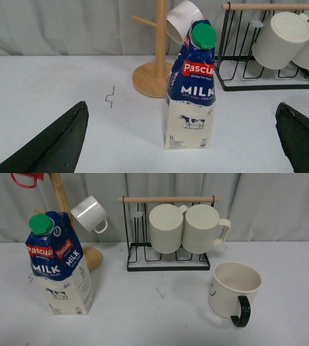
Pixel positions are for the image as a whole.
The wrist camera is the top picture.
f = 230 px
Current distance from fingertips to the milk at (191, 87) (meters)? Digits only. 0.197
